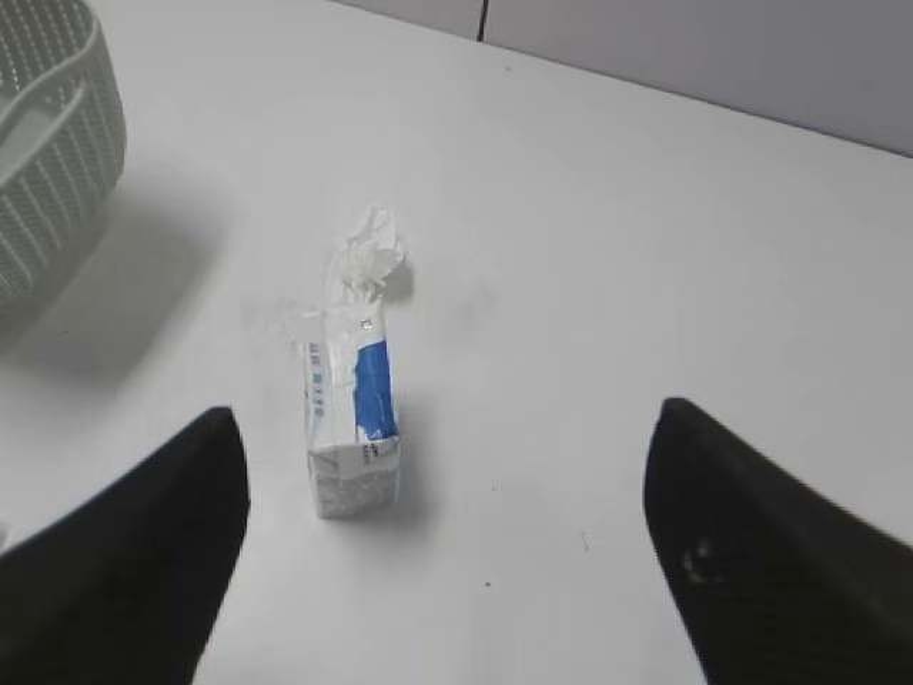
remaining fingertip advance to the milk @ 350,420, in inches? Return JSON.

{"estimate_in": 5.0}

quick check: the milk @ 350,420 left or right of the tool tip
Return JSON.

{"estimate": "left"}

